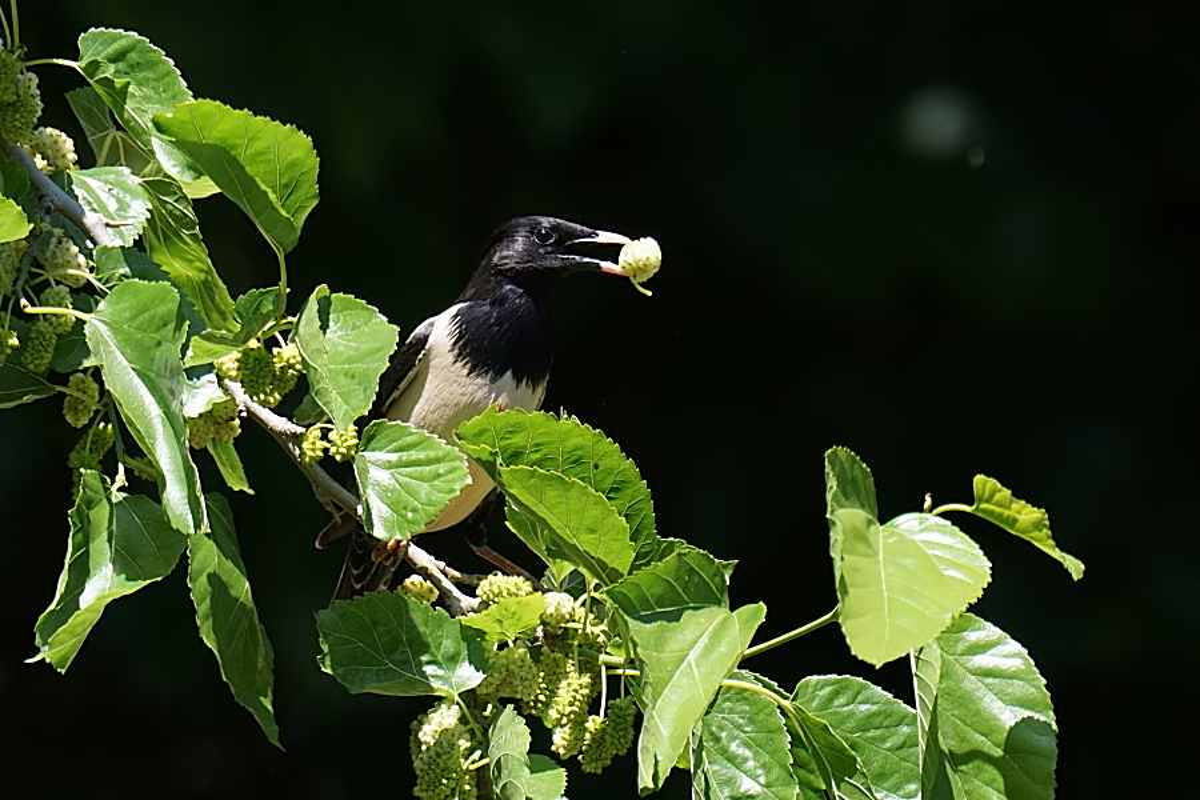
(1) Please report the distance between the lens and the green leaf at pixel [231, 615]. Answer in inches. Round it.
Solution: 29 in.
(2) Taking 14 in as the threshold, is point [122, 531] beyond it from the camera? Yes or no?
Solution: Yes.
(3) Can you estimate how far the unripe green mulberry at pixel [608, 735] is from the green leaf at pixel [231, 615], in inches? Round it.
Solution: 5 in.
